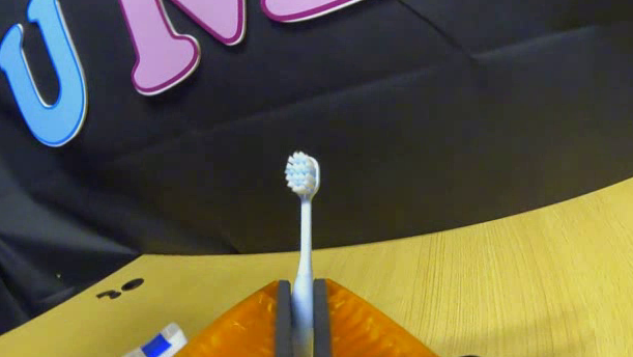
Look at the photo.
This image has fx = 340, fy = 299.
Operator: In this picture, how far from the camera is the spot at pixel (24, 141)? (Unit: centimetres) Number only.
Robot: 55.1
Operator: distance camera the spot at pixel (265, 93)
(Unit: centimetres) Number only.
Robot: 35.5
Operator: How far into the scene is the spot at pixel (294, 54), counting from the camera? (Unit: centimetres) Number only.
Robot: 32.0
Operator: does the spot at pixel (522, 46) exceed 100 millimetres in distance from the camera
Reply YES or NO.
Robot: YES
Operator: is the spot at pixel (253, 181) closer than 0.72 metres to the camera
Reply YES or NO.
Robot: YES
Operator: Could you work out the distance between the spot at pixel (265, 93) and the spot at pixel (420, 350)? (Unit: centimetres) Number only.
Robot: 32.8
